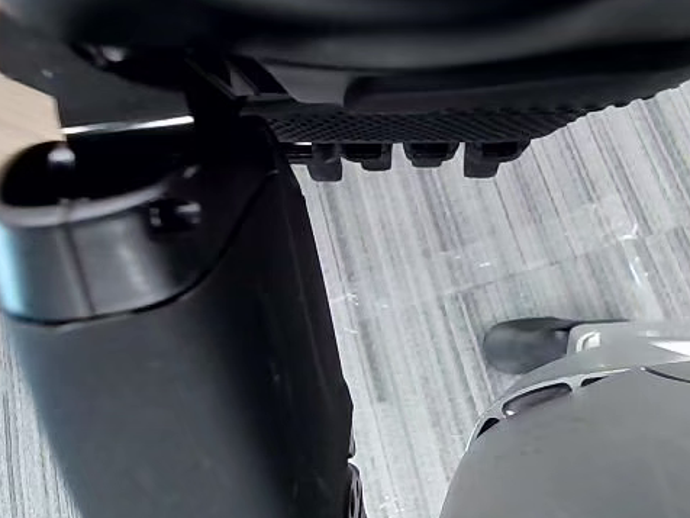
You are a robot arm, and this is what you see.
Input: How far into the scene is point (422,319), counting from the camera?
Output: Estimated at 23.2 inches.
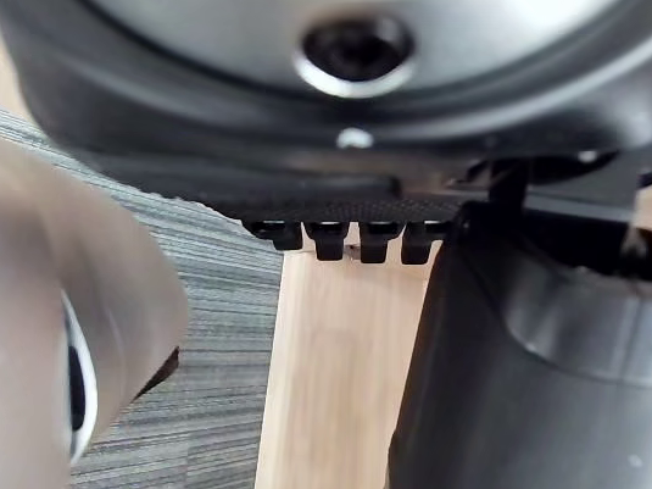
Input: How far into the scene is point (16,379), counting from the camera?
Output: Estimated at 2.8 inches.
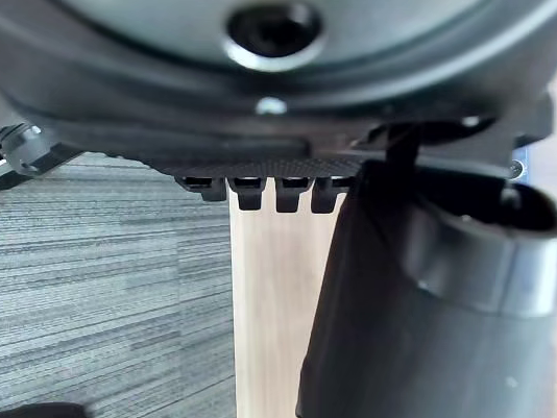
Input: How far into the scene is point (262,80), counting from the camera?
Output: Estimated at 1.7 inches.
